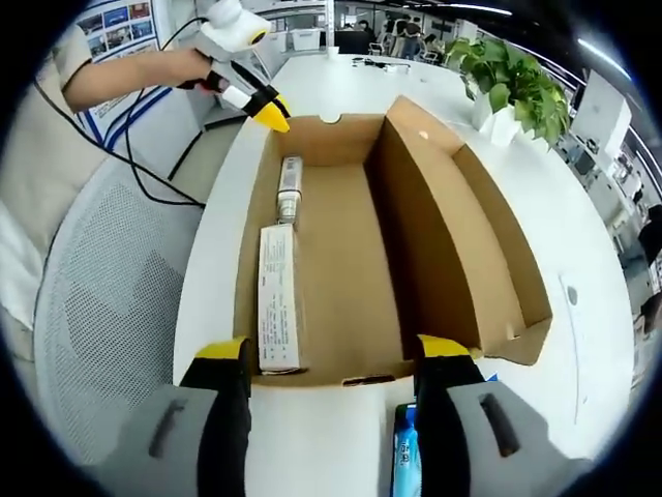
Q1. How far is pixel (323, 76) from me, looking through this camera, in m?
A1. ~0.66 m.

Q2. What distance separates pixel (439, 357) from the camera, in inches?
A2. ~3 in.

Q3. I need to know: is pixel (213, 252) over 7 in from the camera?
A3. Yes.

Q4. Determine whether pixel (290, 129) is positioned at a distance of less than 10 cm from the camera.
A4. No.

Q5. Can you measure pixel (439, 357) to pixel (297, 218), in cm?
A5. ~21 cm.

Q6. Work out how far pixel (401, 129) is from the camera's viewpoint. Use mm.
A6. ~242 mm.

